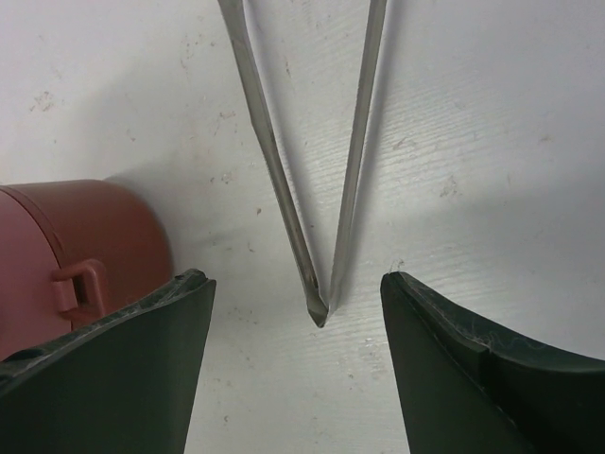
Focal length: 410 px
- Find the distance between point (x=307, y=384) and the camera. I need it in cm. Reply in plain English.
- Close to 30.4 cm.
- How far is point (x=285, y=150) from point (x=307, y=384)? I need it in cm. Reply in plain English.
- 17.1 cm
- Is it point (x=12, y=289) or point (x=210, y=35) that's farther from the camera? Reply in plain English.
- Point (x=210, y=35) is further.
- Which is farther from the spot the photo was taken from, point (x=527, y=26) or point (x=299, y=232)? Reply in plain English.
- Point (x=299, y=232), I'd say.
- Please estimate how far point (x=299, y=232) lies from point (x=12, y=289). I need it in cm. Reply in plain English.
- ~16.9 cm
